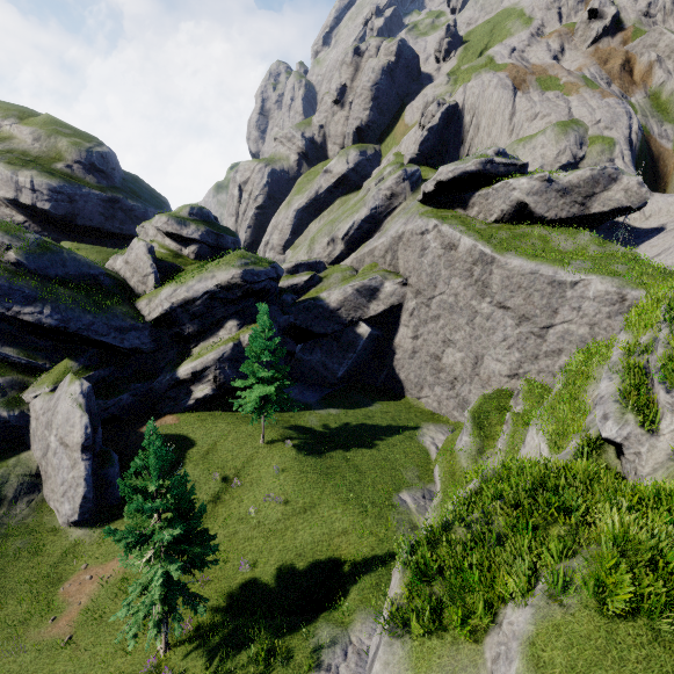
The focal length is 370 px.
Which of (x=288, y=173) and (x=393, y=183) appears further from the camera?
(x=288, y=173)

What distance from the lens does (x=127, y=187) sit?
55731mm

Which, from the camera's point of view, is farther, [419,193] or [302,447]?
[419,193]

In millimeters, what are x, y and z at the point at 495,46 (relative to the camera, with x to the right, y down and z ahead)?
(26661, -48529, 60474)

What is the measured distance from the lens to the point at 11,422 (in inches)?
1078

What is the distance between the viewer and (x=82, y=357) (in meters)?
30.2

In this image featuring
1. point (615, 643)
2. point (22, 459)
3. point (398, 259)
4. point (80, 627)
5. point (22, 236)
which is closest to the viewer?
point (615, 643)

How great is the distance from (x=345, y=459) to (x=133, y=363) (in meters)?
21.3

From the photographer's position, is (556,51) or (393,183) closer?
(393,183)

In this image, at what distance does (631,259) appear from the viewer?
26558 mm

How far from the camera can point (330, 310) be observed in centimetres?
3705

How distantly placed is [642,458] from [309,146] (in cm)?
7249

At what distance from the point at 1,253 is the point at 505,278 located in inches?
1461

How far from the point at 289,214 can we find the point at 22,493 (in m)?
50.5

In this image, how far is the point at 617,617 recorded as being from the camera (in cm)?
718

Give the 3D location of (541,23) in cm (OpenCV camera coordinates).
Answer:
(3551, -5438, 6241)

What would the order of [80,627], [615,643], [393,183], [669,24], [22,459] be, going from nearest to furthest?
1. [615,643]
2. [80,627]
3. [22,459]
4. [393,183]
5. [669,24]

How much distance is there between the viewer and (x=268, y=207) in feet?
224

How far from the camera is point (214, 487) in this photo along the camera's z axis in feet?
83.7

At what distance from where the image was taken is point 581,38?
5710cm

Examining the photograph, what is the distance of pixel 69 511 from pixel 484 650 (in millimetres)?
25499

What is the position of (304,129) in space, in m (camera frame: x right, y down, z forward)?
(-6.04, -39.66, 70.55)

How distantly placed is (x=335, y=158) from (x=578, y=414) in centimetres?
5839
